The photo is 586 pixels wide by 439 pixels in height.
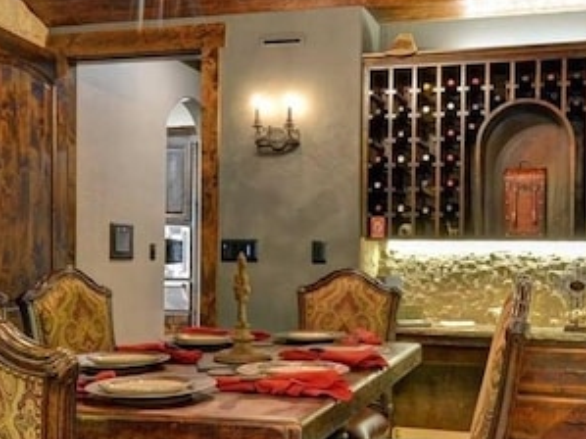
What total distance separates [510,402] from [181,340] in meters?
1.52

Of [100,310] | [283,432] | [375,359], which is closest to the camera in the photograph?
[283,432]

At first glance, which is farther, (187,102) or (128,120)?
(187,102)

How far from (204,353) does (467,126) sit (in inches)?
84.0

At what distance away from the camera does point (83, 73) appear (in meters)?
5.12

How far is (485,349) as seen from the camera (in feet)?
13.1

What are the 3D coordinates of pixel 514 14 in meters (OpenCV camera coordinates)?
(1.30, -1.20, 4.45)

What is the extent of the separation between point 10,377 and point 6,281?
8.82 feet

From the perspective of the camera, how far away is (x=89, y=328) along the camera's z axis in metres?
3.30

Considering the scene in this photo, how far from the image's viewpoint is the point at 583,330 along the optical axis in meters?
3.88

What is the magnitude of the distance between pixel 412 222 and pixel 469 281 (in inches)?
20.2

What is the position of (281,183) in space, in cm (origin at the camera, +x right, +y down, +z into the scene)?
(-6, -21, 444)

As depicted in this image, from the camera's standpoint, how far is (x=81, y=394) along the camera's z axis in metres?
2.07

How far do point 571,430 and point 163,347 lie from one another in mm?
1985

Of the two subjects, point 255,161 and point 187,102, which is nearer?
point 255,161

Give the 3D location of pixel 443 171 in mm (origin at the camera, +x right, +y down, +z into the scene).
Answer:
(847, -270, 4318)

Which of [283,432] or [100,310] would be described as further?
[100,310]

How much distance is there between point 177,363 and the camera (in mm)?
2651

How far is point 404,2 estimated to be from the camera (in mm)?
4283

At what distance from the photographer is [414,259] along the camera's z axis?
4549 mm

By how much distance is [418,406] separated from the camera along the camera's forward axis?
14.4ft

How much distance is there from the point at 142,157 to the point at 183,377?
3.76m

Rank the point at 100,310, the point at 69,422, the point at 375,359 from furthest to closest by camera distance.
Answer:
the point at 100,310 → the point at 375,359 → the point at 69,422
